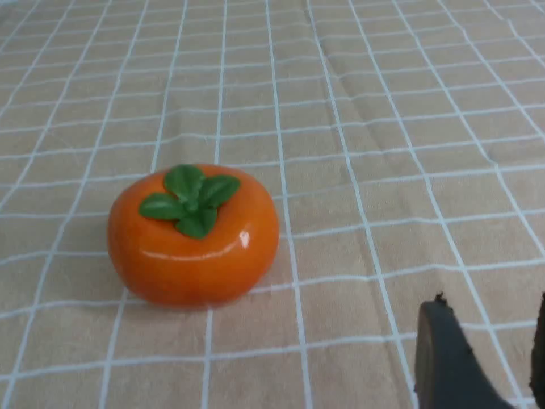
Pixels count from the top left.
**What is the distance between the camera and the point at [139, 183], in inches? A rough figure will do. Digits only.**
11

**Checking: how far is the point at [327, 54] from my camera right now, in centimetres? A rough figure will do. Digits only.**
56

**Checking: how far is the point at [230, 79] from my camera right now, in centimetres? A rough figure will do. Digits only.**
53

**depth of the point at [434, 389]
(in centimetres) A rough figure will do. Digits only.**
8

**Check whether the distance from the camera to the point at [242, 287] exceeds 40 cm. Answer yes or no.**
No.

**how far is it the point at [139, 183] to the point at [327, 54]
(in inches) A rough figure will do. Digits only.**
13

